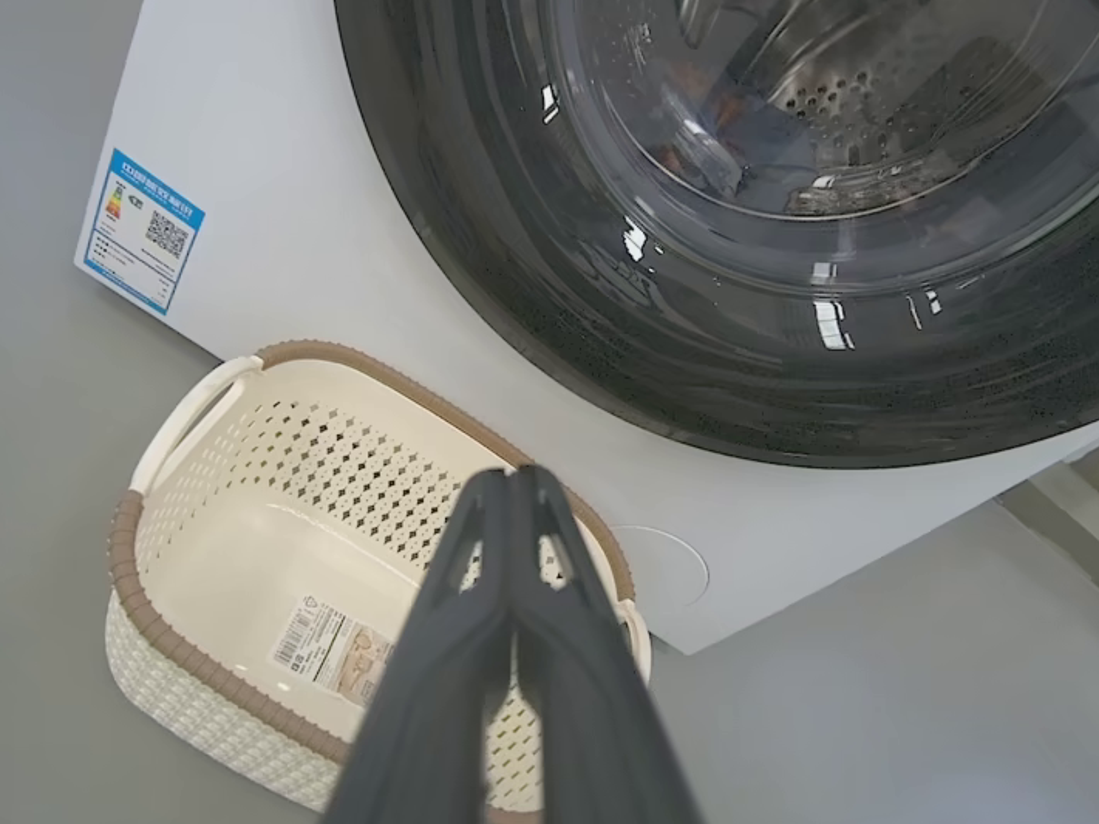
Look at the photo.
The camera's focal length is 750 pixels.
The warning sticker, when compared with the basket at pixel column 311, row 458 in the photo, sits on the left.
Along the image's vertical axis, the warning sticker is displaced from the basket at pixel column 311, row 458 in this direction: up.
